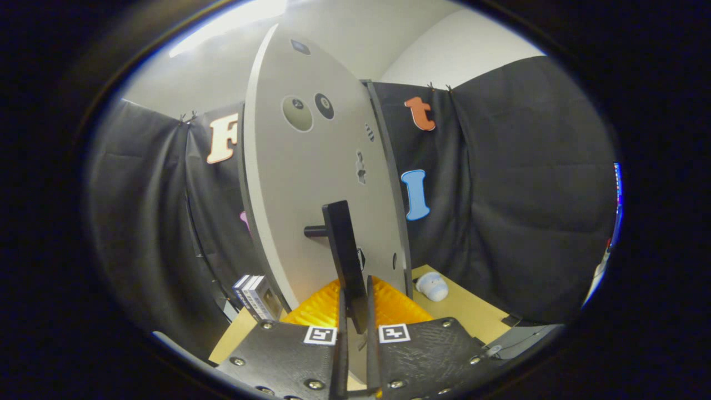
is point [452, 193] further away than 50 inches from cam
No
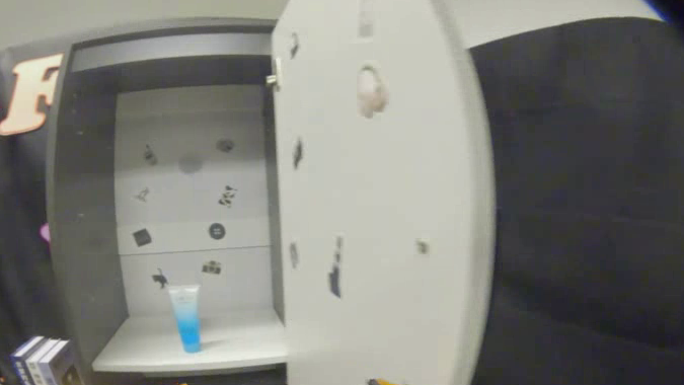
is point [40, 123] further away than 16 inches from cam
Yes
